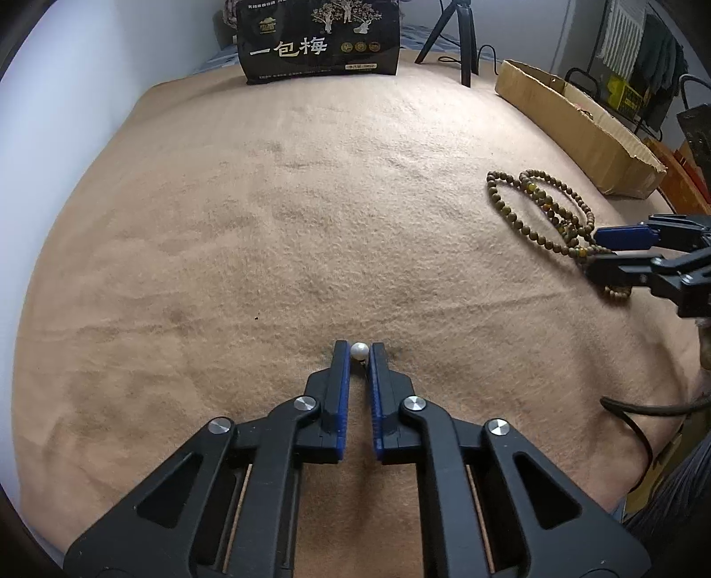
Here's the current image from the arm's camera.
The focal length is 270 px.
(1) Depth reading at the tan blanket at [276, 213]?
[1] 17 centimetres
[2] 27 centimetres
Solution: 1
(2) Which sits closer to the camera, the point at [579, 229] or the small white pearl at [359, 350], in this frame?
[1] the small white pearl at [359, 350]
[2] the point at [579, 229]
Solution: 1
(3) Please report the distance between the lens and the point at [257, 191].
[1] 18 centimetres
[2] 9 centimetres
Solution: 1
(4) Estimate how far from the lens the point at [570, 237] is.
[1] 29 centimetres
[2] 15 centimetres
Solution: 2
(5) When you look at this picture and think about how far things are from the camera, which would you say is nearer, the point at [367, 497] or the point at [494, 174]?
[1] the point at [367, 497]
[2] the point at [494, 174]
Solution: 1
